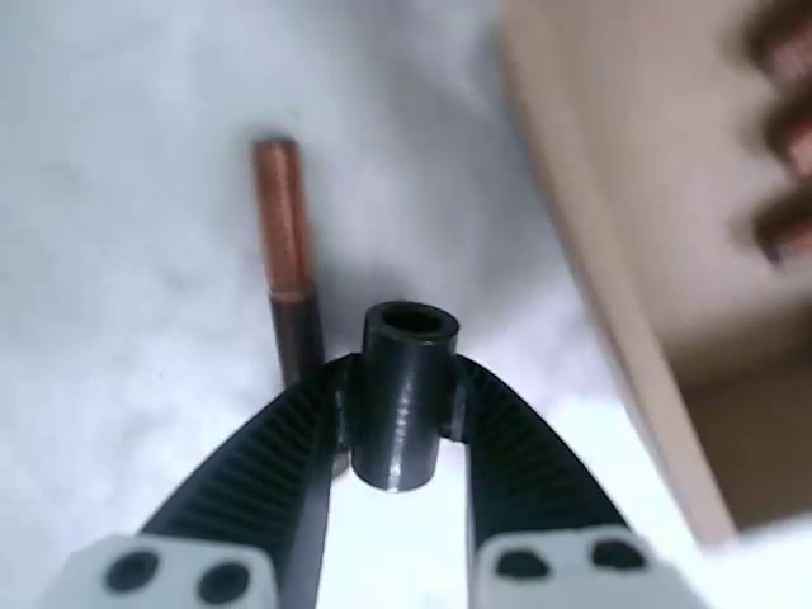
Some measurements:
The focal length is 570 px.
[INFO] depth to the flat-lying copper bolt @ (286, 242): 4 inches
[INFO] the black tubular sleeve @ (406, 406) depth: 4 inches
